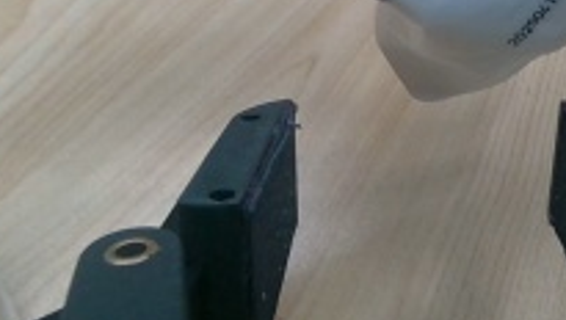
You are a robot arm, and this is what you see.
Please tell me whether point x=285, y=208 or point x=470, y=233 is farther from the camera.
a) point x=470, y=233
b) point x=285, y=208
a
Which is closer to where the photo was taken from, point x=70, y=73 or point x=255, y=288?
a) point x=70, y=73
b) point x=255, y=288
b
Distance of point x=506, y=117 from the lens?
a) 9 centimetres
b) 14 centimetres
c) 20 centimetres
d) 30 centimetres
c
